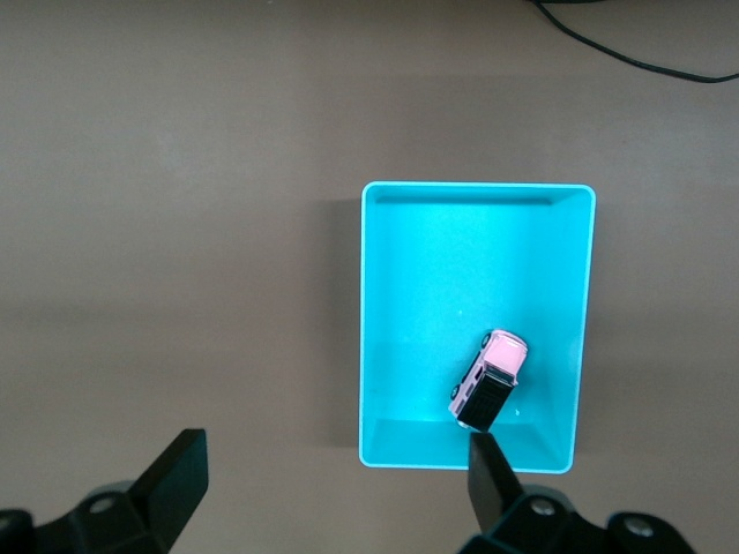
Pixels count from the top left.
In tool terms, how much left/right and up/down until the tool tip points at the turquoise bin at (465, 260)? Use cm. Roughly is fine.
Right by 13 cm / up by 4 cm
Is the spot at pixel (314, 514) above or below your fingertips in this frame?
Below
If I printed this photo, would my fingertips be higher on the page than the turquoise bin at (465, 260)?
No
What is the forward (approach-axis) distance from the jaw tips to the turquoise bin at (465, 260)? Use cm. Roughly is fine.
Roughly 41 cm
